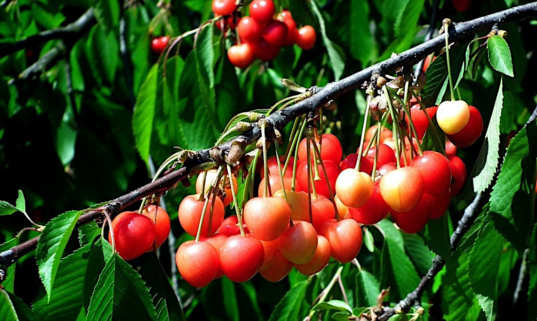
- Is the cherry at (132, 234)'s width bigger than 4 centimeters? Format: JSON
- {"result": false}
- I'd like to know the width of the ripe red cherry at (242, 257). (in cm) Format: JSON
- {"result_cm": 2.1}
- The cherry stem at (448, 59), length end to end in cm? Format: JSON
- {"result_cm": 3.9}
- Could you estimate how far the serrated leaf at (490, 146) is from the camera in cm? Format: JSON
- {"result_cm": 38.5}
